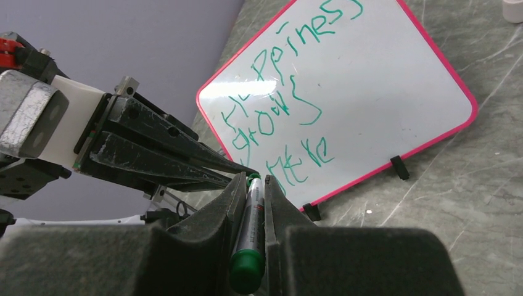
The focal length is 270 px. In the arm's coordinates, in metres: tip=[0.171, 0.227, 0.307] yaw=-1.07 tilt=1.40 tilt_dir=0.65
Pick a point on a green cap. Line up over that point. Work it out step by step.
Green cap: pixel (245, 264)
Spot straight below the gripper: (410, 239)
Error right in the picture ≈ 0.039 m, after correcting for the viewing angle (in raw pixels, the point is left of the landing spot)
Error up in the picture ≈ -0.047 m
Picture right, in the arm's axes = (cos(yaw), sin(yaw)) = (cos(-1.07), sin(-1.07)) = (0.480, -0.877)
Picture up, in the arm's axes = (-sin(yaw), cos(yaw)) = (0.877, 0.480)
Move = error right * picture right + error up * picture up = 0.039 * (0.480, -0.877) + (-0.047) * (0.877, 0.480) = (-0.022, -0.057) m
New position = tip + move = (0.171, 0.227) + (-0.022, -0.057) = (0.149, 0.170) m
Distance to move = sqrt((-0.022)^2 + (-0.057)^2) = 0.061 m
Lined up before the move (within 0.02 m)? 0.061 >= 0.02, so no
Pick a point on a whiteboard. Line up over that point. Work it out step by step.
Whiteboard: pixel (340, 92)
Spot straight below the gripper: (410, 239)
Error right in the picture ≈ -0.023 m
Error up in the picture ≈ 0.193 m
Picture right, in the arm's axes = (cos(yaw), sin(yaw)) = (cos(-1.07), sin(-1.07)) = (0.480, -0.877)
Picture up, in the arm's axes = (-sin(yaw), cos(yaw)) = (0.877, 0.480)
Move = error right * picture right + error up * picture up = -0.023 * (0.480, -0.877) + 0.193 * (0.877, 0.480) = (0.158, 0.113) m
New position = tip + move = (0.171, 0.227) + (0.158, 0.113) = (0.329, 0.340) m
Distance to move = sqrt(0.158^2 + 0.113^2) = 0.194 m
Lined up before the move (within 0.02 m)? 0.194 >= 0.02, so no
